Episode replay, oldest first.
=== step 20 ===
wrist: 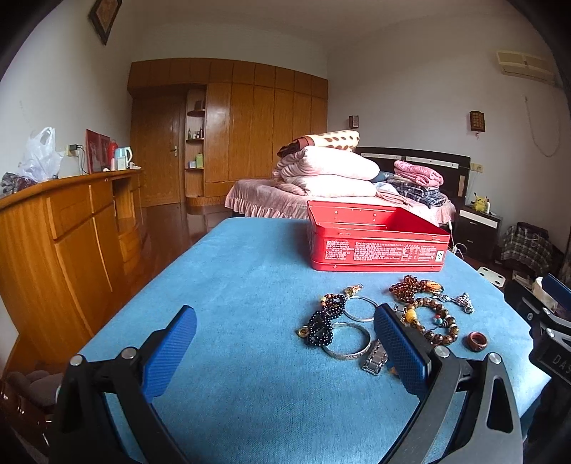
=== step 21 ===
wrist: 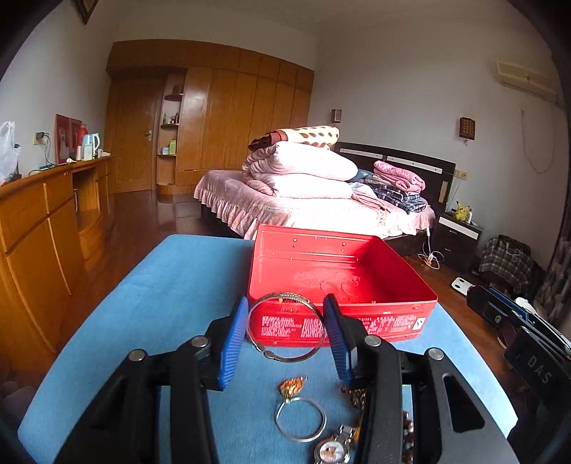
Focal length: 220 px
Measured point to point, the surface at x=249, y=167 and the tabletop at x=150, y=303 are 124.7 cm apart.
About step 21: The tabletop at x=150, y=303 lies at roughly 26.0 cm from the camera.
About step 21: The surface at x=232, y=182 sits 157.3 cm from the camera.
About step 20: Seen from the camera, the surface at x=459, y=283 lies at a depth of 27.9 cm.
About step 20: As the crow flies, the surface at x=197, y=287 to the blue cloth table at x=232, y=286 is 4.8 cm.
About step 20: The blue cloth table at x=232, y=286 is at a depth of 27.9 cm.
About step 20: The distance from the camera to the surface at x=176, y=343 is 8.1 cm.
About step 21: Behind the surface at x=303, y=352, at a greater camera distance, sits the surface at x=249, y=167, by 113.0 cm.
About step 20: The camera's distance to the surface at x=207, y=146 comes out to 304.7 cm.
